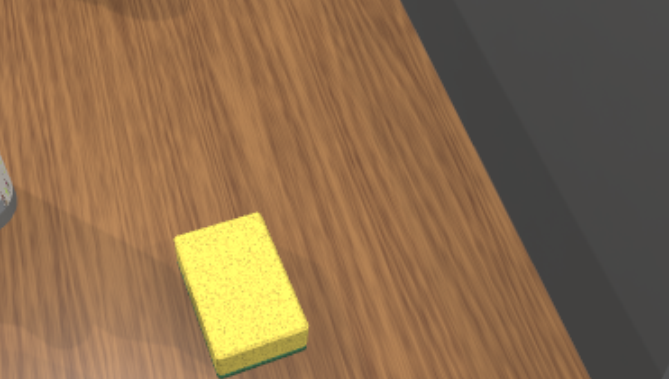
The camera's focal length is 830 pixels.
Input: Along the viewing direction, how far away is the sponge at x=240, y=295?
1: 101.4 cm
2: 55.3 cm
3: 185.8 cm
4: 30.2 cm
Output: 2
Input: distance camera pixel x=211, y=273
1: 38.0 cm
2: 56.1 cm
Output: 2
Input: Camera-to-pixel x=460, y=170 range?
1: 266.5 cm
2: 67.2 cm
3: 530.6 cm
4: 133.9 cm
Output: 2
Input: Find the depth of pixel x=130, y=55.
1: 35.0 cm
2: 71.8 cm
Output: 2
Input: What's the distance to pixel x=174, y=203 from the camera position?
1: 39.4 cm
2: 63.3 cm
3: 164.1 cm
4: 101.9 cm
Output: 2
